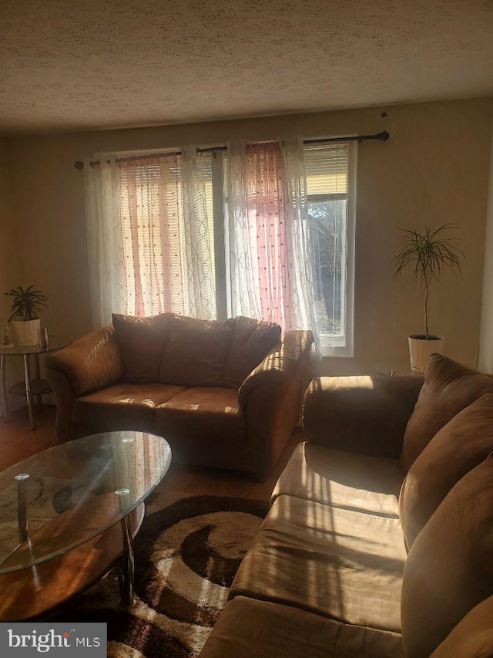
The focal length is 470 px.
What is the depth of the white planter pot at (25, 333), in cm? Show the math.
Endpoints: (11, 327), (40, 327)
True size: about 24.5 cm
Size in pixels = 40 - 11 = 29 px
Distance from the camera = focal length * true size / size in pixels = 470 * 24.5 / 29 = 397.1 cm
